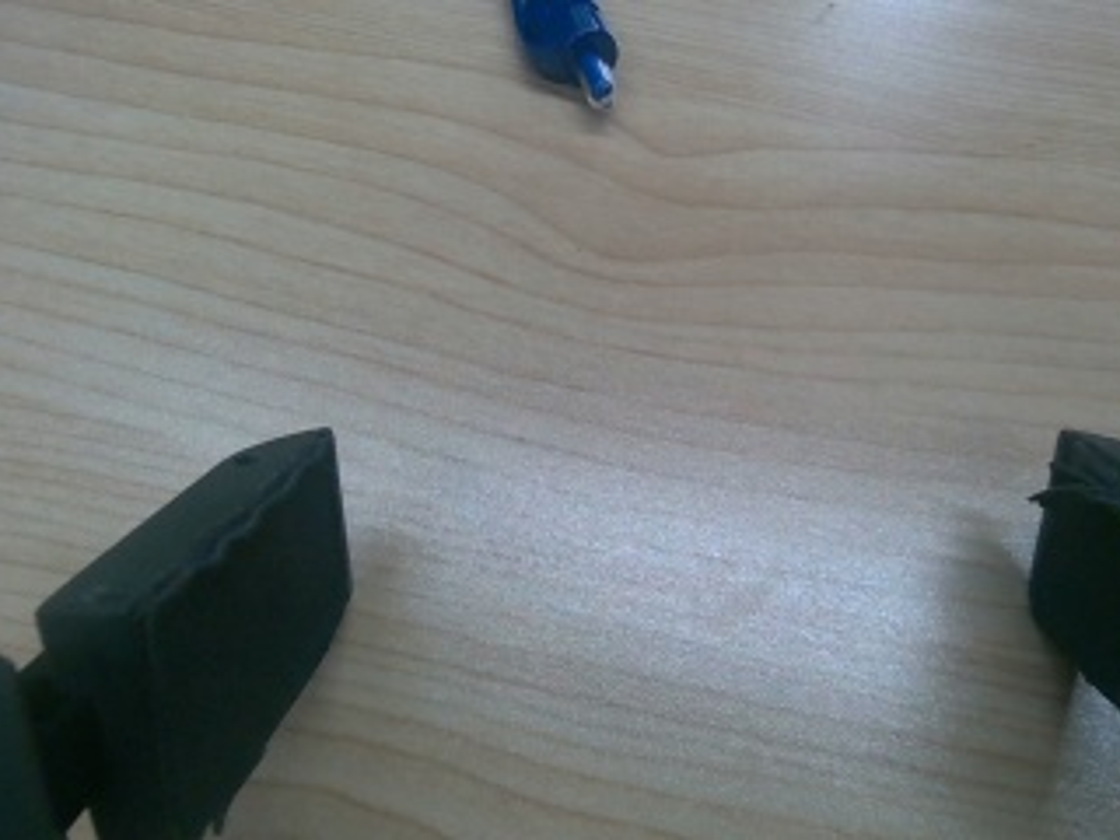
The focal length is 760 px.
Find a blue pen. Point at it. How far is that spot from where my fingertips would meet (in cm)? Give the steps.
Where the fingertips would meet: pixel (682, 463), depth ≈ 11.2 cm
Blue pen: pixel (568, 43), depth ≈ 13.7 cm
Ahead = object depth − fingertip depth = 13.7 − 11.2 = 2.5 cm
Right of the fingertips ≈ -1.8 cm
Down from the fingertips ≈ -7.4 cm
Total distance = √(ahead² + right² + down²) = √(2.5² + (-1.8)² + (-7.4)²) = 8.0 cm
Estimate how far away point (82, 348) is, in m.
0.118
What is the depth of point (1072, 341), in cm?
11.8
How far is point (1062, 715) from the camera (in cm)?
9.5
